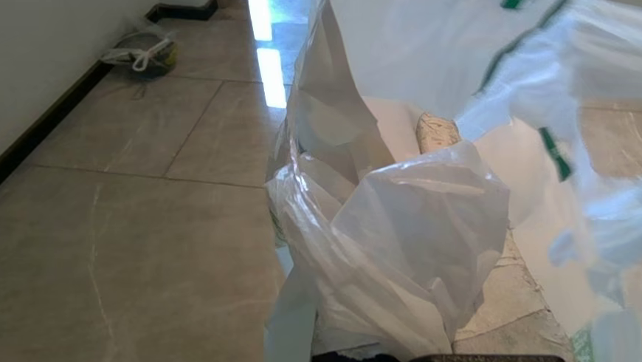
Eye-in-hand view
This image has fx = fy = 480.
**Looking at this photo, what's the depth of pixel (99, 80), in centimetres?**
Approximately 147.1 cm.

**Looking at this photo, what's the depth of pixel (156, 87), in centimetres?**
Approximately 143.7 cm.

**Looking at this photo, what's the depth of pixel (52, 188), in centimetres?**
Approximately 116.2 cm.

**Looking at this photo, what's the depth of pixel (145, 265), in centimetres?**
Approximately 98.9 cm.

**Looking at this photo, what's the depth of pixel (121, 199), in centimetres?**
Approximately 112.0 cm.

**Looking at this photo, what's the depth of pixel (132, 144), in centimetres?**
Approximately 125.4 cm.

